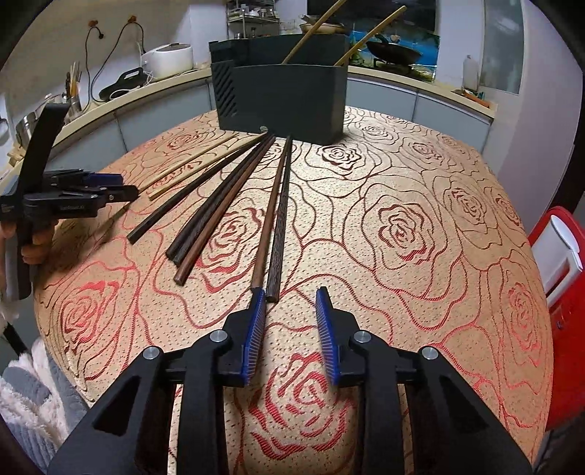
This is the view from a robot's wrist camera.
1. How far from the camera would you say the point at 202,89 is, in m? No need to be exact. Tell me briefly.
Along the camera's viewing axis, the point at 202,89 is 0.74 meters out.
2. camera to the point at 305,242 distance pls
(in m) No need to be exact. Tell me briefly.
Seen from the camera, the point at 305,242 lies at a depth of 0.16 meters.
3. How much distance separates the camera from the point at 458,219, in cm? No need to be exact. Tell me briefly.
The distance between the lens and the point at 458,219 is 18 centimeters.
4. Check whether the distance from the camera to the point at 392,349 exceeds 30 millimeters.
yes
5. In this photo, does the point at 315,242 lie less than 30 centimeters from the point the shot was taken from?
yes
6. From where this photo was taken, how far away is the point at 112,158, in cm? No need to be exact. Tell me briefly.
Relative to the camera, the point at 112,158 sits at a depth of 54 centimeters.
